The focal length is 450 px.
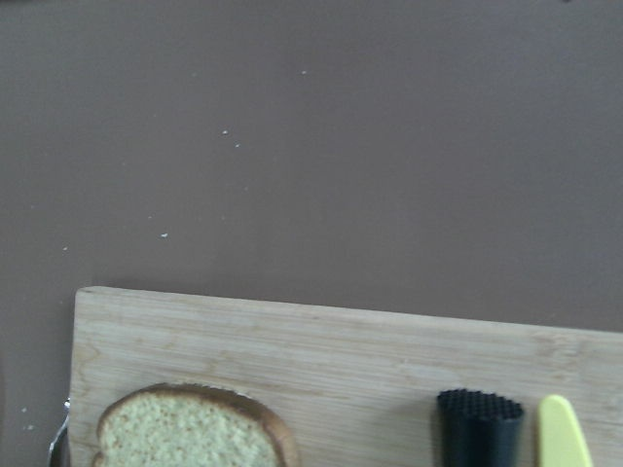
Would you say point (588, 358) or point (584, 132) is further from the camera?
point (584, 132)

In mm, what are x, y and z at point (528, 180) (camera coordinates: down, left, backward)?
(-24, -100, -210)

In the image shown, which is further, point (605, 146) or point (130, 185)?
point (130, 185)

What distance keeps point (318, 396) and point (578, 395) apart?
4.34 inches

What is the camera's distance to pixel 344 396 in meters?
0.210

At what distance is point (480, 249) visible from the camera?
0.213 metres

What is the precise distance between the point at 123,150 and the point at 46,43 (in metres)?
0.102

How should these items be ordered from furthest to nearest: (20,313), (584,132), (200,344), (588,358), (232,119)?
(20,313)
(232,119)
(200,344)
(584,132)
(588,358)

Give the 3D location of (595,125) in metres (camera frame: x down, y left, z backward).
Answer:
(-0.048, -0.128, -0.203)

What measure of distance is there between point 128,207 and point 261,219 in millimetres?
88

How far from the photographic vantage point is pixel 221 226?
254 millimetres

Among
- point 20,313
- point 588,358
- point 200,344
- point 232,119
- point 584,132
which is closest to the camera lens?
point 588,358

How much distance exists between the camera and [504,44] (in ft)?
0.711

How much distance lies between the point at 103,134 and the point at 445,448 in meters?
0.257

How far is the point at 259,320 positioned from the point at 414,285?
0.079 meters

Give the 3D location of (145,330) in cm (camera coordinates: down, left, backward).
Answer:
(5.3, 9.0, -24.3)

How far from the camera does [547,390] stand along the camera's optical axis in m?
0.185

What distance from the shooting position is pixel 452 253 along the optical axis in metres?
0.217

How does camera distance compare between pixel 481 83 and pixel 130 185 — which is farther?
pixel 130 185

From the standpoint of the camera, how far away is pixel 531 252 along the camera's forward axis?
207 mm

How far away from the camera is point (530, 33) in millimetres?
214

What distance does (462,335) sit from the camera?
0.197m

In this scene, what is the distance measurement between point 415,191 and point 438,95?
1.92 inches
